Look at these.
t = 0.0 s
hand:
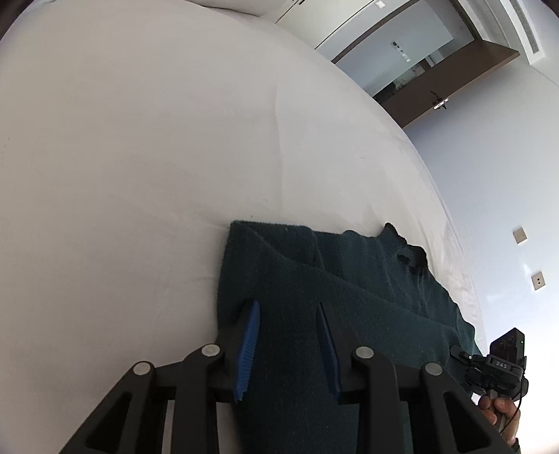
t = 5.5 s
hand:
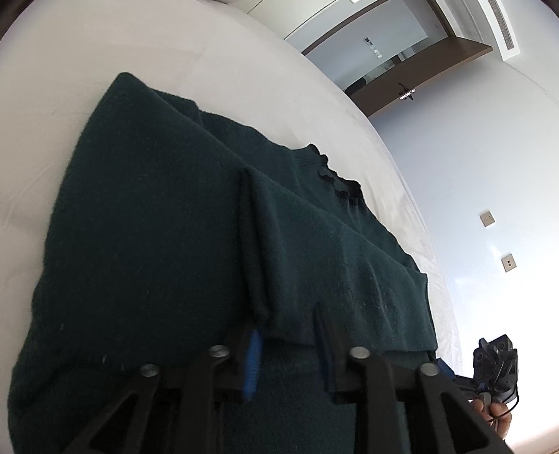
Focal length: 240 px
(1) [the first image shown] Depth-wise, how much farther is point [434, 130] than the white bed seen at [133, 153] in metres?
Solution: about 1.449 m
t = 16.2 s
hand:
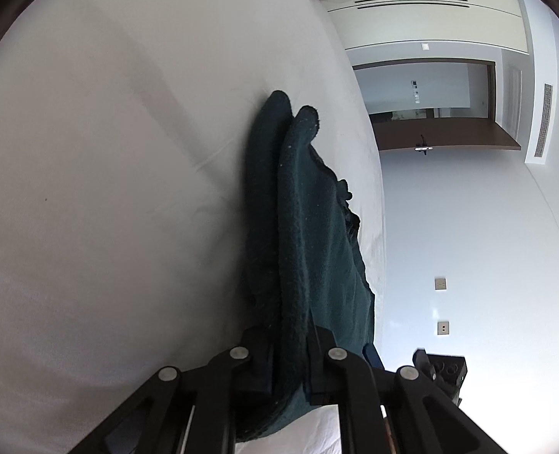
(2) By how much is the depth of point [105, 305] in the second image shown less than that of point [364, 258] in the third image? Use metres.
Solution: 0.433 m
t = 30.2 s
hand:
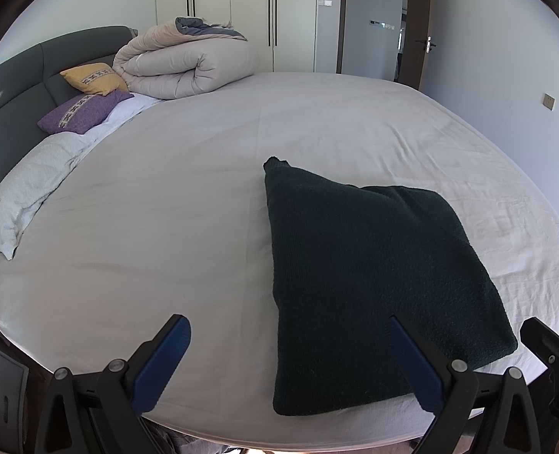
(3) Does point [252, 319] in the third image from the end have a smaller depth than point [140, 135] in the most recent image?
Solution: yes
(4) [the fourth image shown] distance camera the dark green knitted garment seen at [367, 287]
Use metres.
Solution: about 0.200 m
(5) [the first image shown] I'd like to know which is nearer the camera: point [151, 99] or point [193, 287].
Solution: point [193, 287]
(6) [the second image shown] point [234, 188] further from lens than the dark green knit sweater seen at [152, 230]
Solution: yes
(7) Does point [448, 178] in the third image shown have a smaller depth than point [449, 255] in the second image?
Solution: no
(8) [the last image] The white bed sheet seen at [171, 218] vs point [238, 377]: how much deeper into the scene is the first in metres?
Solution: about 0.151 m
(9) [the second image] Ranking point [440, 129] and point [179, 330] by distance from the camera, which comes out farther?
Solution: point [440, 129]
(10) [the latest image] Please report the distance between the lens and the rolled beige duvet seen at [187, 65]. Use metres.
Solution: about 0.865 m
